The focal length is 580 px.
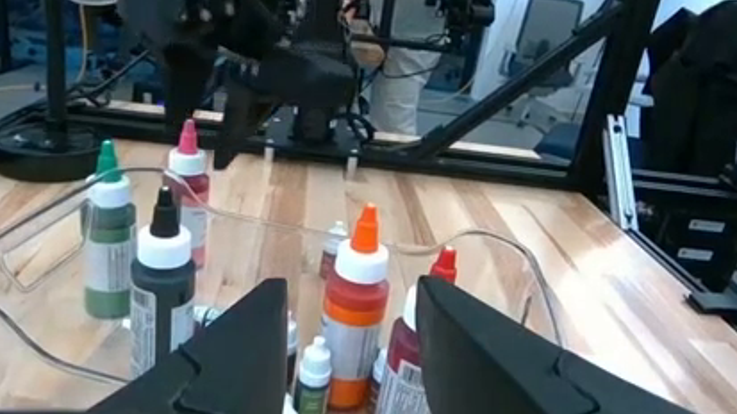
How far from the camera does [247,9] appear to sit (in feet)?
1.181

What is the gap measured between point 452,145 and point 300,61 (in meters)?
0.528

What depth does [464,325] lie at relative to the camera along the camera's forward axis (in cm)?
8.6

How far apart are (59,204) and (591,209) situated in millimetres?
630

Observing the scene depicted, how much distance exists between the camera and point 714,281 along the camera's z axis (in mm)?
906

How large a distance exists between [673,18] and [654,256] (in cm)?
219.7

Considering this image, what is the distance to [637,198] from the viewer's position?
83.1 cm

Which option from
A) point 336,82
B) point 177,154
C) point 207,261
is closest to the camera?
point 336,82

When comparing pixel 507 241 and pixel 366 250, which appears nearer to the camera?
pixel 366 250

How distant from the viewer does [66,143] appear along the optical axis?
60.4 cm

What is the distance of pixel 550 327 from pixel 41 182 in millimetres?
504

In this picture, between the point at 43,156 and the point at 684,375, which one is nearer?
the point at 684,375

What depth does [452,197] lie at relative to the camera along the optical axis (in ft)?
2.382

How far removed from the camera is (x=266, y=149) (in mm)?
746

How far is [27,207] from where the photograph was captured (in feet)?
1.672

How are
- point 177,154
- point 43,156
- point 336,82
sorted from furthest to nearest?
point 43,156 → point 177,154 → point 336,82

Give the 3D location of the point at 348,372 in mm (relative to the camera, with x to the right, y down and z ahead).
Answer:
(-12, 94, 328)

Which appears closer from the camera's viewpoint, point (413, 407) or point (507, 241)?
point (413, 407)

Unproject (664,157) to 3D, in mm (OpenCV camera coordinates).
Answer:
(1101, -184, 2290)

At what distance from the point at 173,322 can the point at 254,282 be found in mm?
198

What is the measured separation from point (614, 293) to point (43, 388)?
47.4 centimetres

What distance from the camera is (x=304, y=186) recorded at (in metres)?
0.674

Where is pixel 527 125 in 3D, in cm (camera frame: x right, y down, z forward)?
(109.9, -57.0, 419.5)
